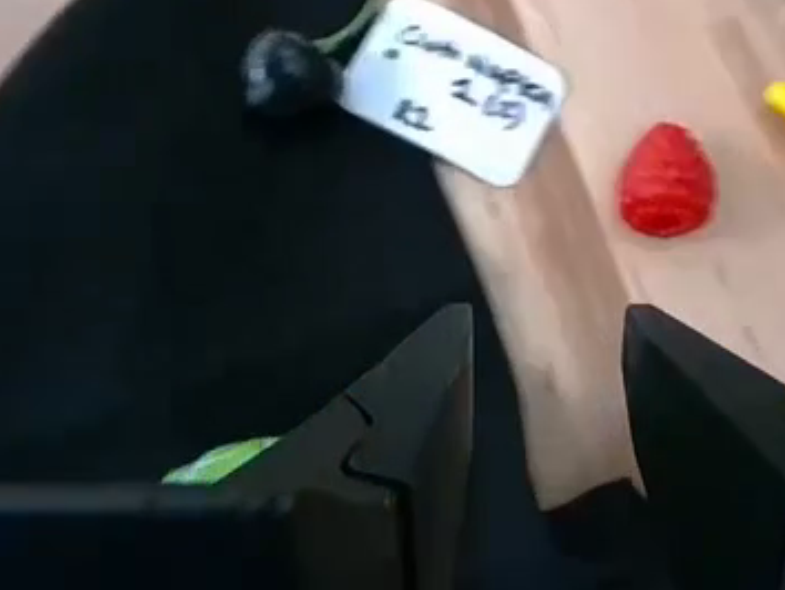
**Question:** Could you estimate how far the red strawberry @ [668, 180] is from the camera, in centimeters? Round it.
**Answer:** Close to 16 cm.

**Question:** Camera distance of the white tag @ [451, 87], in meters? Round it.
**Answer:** It's about 0.18 m away.

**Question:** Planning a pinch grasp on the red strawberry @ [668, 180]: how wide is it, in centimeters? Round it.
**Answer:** About 2 cm.

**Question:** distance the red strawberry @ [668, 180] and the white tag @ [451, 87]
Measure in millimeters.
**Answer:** Estimated: 59 mm.

